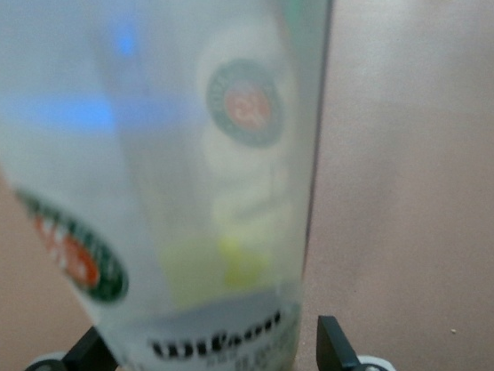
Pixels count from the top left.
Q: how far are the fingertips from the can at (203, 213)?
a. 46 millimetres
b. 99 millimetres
b
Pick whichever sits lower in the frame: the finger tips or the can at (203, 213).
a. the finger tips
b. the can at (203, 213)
a
